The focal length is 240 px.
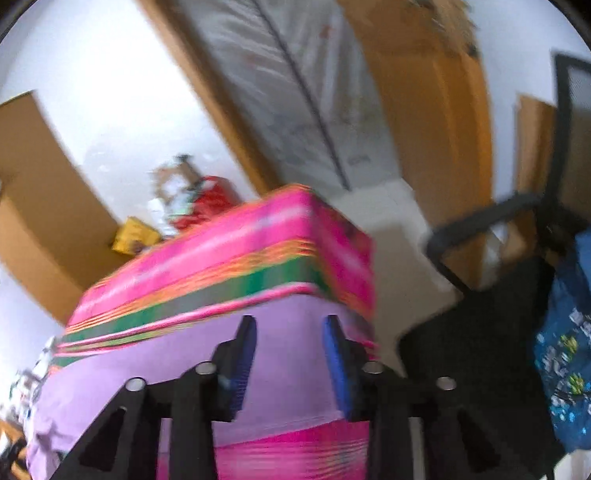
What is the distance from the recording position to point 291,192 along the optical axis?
0.38m

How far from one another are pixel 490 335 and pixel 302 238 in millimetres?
387

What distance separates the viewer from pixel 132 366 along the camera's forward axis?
0.23 m

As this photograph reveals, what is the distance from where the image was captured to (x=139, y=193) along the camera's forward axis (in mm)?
1242

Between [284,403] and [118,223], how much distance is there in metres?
1.73

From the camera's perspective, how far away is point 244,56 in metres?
1.04

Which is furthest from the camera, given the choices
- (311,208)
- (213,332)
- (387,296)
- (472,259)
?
(387,296)

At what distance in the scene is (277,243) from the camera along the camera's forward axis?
0.29 m

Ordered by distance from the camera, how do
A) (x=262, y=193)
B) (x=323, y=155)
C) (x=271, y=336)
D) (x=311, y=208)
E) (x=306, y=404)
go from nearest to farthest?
(x=306, y=404)
(x=271, y=336)
(x=311, y=208)
(x=262, y=193)
(x=323, y=155)

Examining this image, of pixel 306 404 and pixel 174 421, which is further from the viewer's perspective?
pixel 306 404

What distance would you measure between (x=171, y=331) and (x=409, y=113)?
97.4 centimetres

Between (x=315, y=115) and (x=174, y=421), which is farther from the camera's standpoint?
(x=315, y=115)

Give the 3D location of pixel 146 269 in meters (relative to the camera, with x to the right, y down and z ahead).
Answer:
(-0.310, 0.056, 0.434)

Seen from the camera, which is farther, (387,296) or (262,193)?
(262,193)

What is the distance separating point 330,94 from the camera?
3.993 ft

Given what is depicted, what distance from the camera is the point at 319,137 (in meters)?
1.39

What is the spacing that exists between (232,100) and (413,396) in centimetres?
148.7

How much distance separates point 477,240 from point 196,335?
722mm

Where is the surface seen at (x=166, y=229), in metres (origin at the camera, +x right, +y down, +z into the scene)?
(-0.730, -0.071, 1.239)

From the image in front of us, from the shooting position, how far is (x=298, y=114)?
1294mm

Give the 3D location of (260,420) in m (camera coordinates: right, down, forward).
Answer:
(-0.025, 0.126, 0.135)

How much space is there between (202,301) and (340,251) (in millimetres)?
224

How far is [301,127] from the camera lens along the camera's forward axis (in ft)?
4.43
